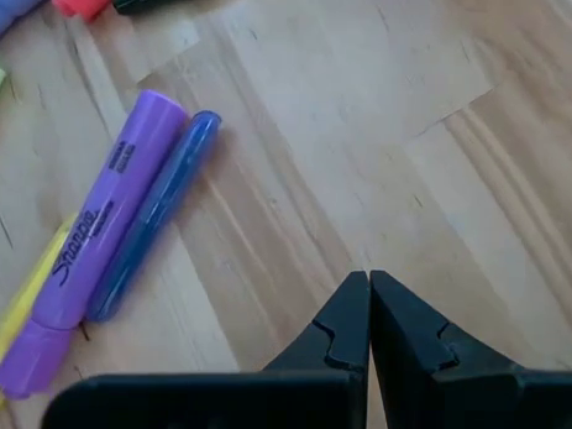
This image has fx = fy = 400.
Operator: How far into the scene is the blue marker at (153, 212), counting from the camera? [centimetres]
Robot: 15.4 centimetres
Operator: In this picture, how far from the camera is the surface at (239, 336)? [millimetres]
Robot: 144 millimetres
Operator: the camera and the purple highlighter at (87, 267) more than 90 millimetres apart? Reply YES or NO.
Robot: YES
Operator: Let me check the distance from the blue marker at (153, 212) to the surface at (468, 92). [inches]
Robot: 4.8 inches
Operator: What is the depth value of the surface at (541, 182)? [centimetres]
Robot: 12.1 centimetres
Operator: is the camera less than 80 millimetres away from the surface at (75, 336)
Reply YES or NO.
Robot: NO
